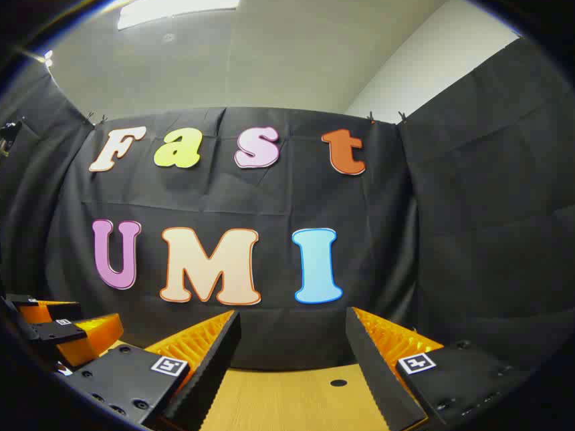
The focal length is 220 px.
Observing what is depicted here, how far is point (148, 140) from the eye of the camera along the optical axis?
805 mm

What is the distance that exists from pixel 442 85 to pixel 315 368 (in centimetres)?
181.9

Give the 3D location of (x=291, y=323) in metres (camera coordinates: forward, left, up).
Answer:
(0.625, -0.009, -0.406)

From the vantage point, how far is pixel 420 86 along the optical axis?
101.5 centimetres

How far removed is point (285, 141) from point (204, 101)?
6.036 ft

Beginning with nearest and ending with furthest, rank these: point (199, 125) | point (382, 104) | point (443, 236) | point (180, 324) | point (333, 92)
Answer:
point (180, 324) < point (443, 236) < point (199, 125) < point (382, 104) < point (333, 92)

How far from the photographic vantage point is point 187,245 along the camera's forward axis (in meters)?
0.664

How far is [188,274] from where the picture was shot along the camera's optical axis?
0.634 metres

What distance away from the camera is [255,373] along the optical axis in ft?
1.809

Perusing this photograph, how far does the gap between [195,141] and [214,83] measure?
5.039ft

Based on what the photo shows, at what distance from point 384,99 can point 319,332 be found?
77.36 inches

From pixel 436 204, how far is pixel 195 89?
244.9 centimetres

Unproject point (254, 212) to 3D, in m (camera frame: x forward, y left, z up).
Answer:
(0.755, 0.119, 0.011)

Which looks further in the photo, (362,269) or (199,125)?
(199,125)

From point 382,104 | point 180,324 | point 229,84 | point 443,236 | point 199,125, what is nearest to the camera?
point 180,324

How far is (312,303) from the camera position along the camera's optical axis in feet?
2.139

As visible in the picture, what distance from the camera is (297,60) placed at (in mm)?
1512

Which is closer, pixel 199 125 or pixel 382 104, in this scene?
pixel 199 125

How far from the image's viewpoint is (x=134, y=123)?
0.838 meters

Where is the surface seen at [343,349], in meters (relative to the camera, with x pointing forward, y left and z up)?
(0.615, -0.200, -0.560)

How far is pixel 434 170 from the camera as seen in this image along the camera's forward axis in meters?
0.754

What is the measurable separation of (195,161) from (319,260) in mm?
658

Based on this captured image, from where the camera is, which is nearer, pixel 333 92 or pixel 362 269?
pixel 362 269
